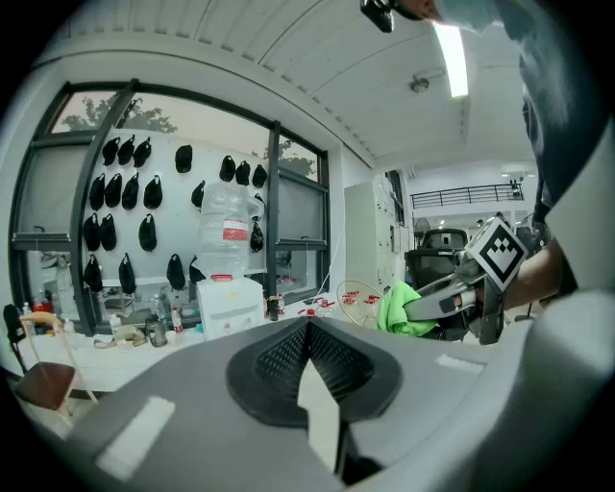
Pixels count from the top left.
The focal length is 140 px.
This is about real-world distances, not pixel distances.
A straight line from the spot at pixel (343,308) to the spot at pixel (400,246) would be 1.54 m long.
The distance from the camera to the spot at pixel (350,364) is 0.06 m.
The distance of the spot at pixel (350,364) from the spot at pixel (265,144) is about 1.92 m.
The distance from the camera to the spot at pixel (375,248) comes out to 1.56 m.
